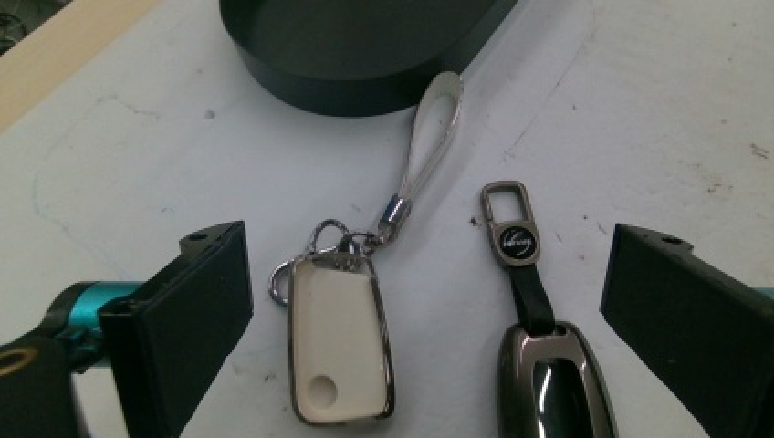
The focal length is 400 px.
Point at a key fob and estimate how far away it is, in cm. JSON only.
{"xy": [342, 384], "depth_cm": 14.8}
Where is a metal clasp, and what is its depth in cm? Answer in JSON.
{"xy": [513, 241], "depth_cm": 17.3}
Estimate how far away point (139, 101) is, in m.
0.225
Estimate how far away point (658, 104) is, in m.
0.207
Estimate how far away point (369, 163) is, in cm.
20.2
